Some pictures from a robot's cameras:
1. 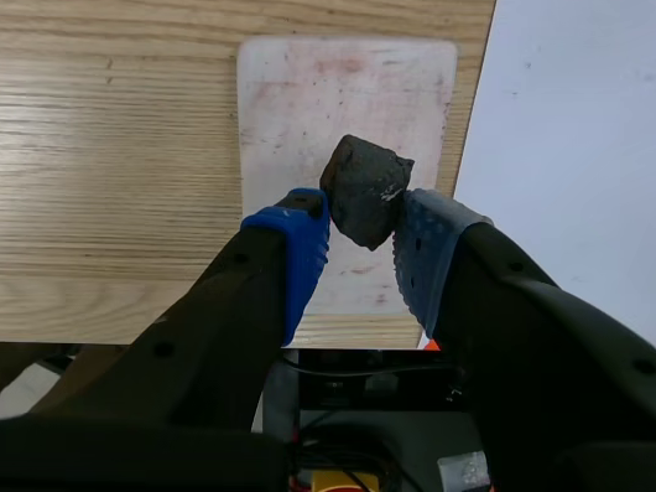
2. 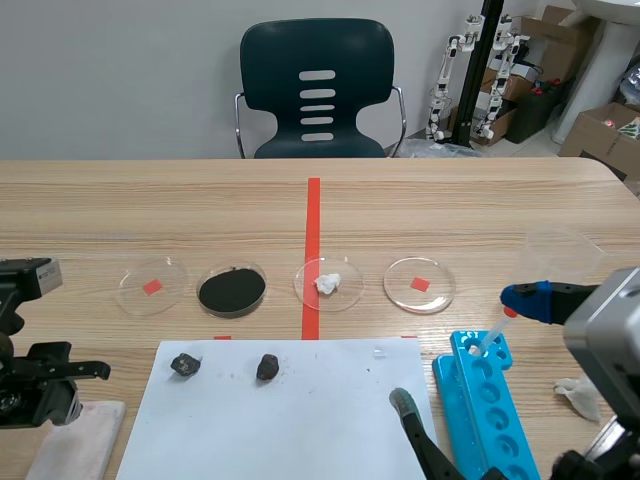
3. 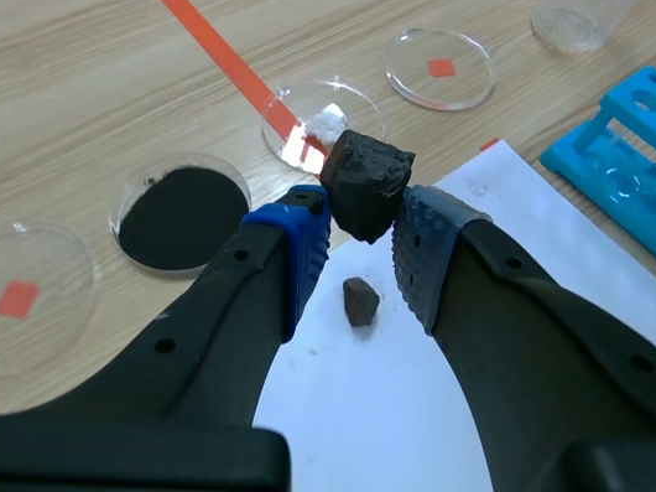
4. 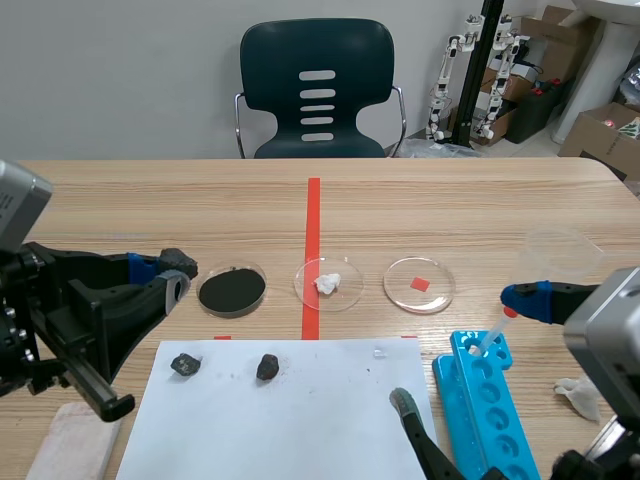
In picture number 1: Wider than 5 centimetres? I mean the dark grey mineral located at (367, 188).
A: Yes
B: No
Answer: B
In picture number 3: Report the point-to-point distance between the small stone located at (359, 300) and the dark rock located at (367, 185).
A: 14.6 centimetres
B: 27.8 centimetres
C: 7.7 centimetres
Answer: A
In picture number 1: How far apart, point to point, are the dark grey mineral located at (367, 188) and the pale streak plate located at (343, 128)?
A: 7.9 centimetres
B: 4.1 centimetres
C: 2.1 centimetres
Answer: C
